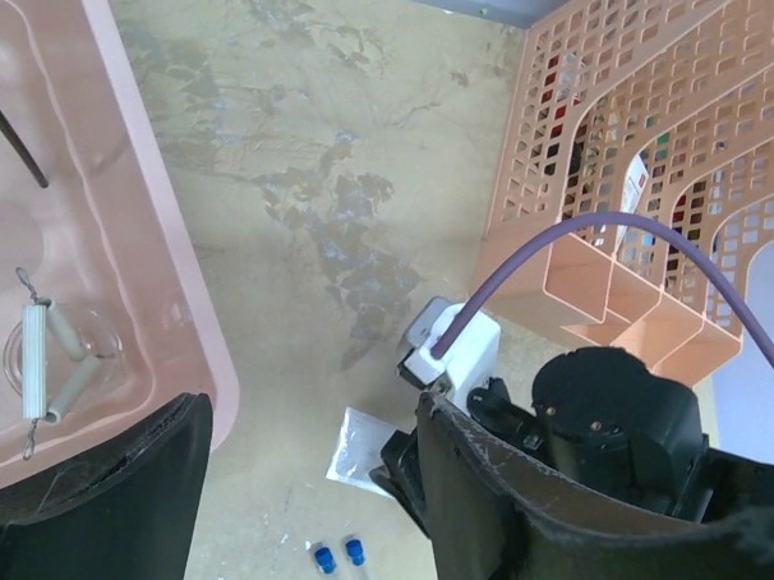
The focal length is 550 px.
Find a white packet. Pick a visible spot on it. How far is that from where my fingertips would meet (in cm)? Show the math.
Where the fingertips would meet: pixel (312, 404), depth ≈ 14.8 cm
White packet: pixel (365, 435), depth ≈ 46.1 cm
Ahead = object depth - fingertip depth = 46.1 - 14.8 = 31.3 cm
Right of the fingertips ≈ 2.8 cm
Down from the fingertips ≈ 7.8 cm
Distance = √(ahead² + right² + down²) = √(31.3² + 2.8² + 7.8²) = 32.4 cm
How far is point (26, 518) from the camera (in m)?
0.065
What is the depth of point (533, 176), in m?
0.516
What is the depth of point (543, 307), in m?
0.488
